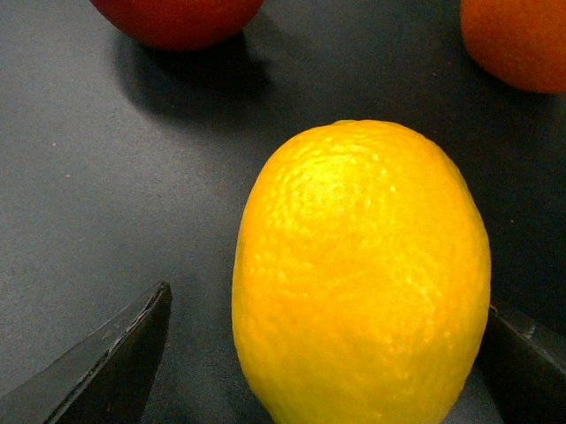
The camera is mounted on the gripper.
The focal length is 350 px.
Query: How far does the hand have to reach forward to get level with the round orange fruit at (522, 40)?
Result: 8.4 cm
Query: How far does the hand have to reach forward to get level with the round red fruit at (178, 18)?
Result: 6.6 cm
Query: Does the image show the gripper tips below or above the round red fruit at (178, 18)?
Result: Below
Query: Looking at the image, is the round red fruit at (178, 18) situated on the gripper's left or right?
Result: Left
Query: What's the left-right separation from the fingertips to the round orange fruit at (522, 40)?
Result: Right by 9.0 cm
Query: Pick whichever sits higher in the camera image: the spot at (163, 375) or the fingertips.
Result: The fingertips
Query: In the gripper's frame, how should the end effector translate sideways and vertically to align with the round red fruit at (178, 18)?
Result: Left by 4.5 cm and up by 6.9 cm
